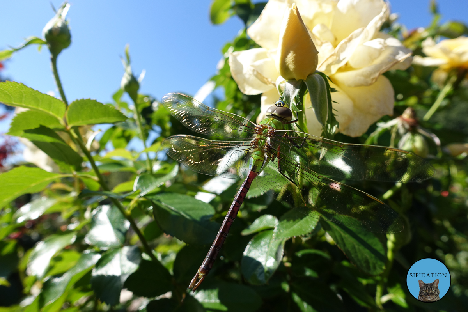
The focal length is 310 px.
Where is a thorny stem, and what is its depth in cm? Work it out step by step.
Position in the image: (100, 176)
Edge pixels: (50, 57), (156, 261)
Apparent size = √((156 - 50)² + (261 - 57)²) = 230 px
Physical size ≈ 10.7 cm
Distance = focal length × physical size / apparent size = 310 × 10.7 / 230 = 14.4 cm
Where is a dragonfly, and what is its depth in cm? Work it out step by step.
Position in the image: (287, 168)
Edge pixels: (165, 140), (429, 177)
Apparent size = √((429 - 165)² + (177 - 140)²) = 267 px
Physical size ≈ 10.7 cm
Distance = focal length × physical size / apparent size = 310 × 10.7 / 267 = 12.4 cm
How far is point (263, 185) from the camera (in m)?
0.13
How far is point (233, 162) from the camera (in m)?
0.15
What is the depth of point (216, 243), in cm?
12.0
